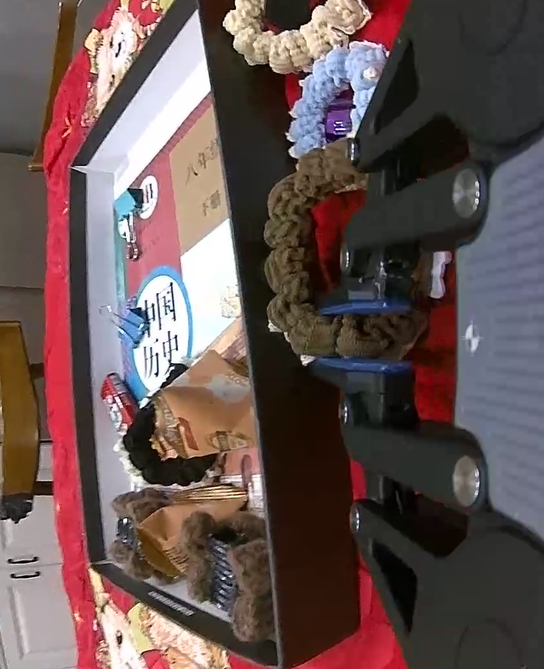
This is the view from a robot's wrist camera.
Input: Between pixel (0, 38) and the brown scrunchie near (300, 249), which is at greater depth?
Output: Pixel (0, 38).
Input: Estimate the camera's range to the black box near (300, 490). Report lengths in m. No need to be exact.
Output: 0.16 meters.
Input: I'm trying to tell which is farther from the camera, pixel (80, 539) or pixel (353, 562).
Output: Pixel (80, 539).
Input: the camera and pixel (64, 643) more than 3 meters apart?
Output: No.
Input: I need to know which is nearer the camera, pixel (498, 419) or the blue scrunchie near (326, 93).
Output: Pixel (498, 419).
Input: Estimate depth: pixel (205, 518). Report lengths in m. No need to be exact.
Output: 0.20 meters.
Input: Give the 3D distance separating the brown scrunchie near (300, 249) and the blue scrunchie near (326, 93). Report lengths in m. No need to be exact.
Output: 0.07 meters.
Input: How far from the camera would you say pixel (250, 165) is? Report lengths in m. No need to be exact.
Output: 0.18 meters.
